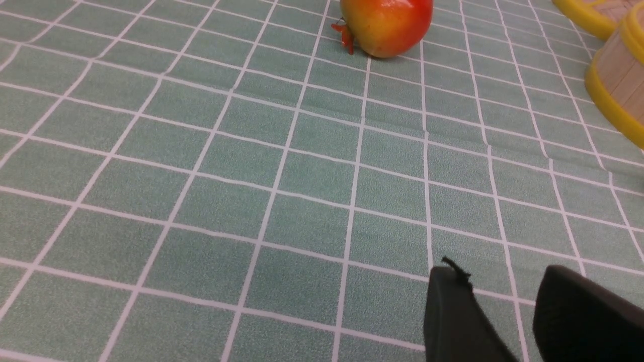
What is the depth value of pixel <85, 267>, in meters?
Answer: 0.216 m
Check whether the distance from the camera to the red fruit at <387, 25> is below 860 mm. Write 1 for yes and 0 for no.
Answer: 1
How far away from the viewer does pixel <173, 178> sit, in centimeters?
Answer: 26.3 cm
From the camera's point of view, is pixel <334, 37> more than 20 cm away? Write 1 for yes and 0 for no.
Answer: 1
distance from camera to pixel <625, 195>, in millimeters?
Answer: 338 mm
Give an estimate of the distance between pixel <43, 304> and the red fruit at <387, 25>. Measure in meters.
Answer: 0.297 m
